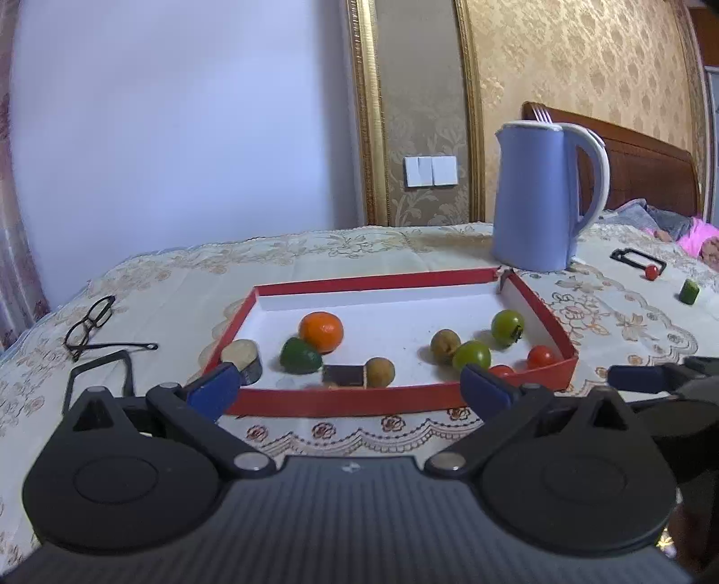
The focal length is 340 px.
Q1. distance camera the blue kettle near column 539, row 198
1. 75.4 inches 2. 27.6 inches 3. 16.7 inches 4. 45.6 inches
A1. 3

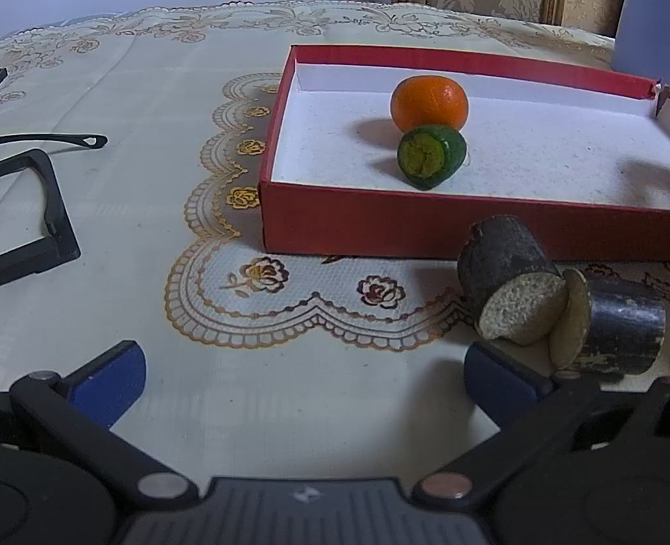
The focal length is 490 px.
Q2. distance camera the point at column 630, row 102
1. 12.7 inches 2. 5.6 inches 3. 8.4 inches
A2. 1

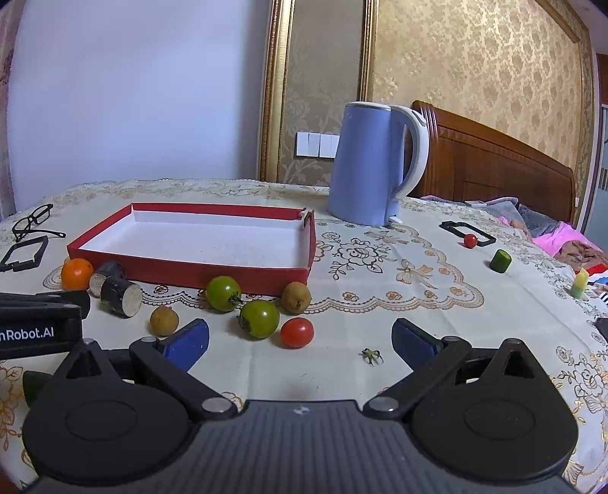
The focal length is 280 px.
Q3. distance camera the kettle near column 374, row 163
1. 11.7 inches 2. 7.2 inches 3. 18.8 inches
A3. 3

